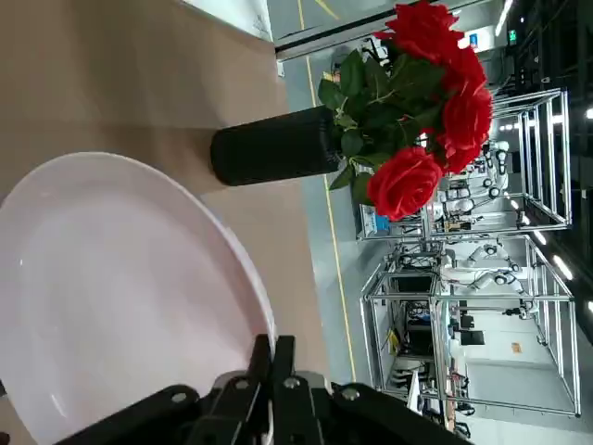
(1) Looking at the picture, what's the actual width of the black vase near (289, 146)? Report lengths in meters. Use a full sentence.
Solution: To fit around the black vase near (289, 146), the fingers should spread 0.09 meters.
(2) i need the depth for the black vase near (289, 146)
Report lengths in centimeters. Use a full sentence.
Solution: The distance between the lens and the black vase near (289, 146) is 50 centimeters.
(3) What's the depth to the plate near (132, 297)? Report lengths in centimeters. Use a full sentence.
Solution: From the lens, the plate near (132, 297) is about 19 centimeters away.
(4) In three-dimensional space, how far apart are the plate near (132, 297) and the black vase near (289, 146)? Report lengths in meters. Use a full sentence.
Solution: The actual distance between the plate near (132, 297) and the black vase near (289, 146) is close to 0.35 meters.
